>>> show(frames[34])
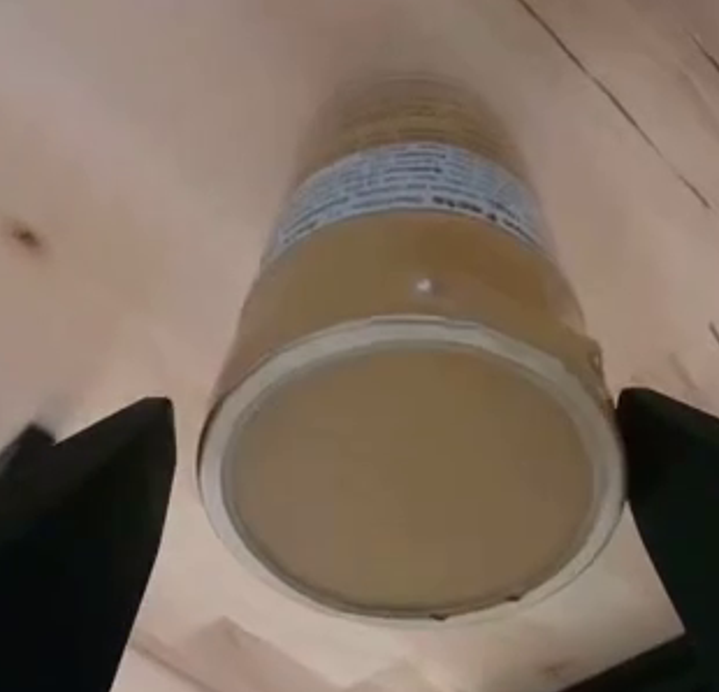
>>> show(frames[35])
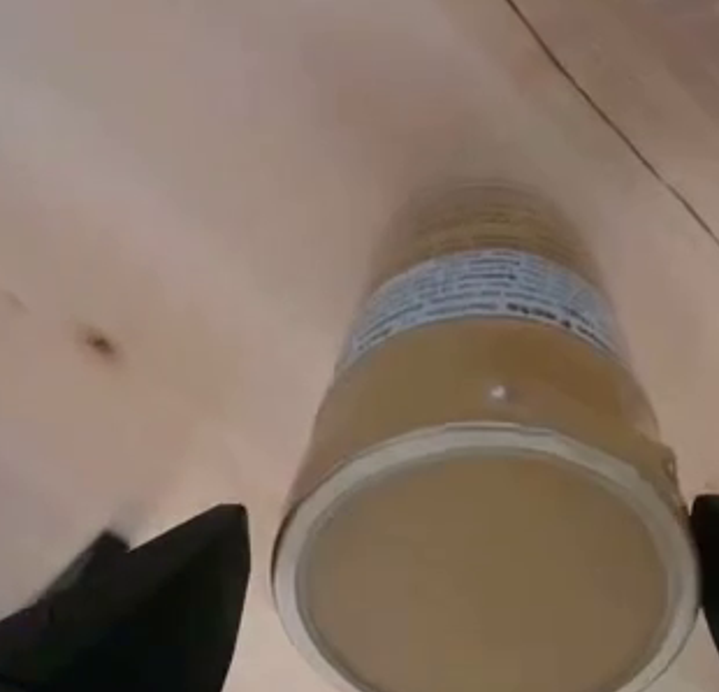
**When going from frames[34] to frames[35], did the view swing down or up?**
up

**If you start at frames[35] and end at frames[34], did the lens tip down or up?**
down

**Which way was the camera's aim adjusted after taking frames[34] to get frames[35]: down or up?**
up

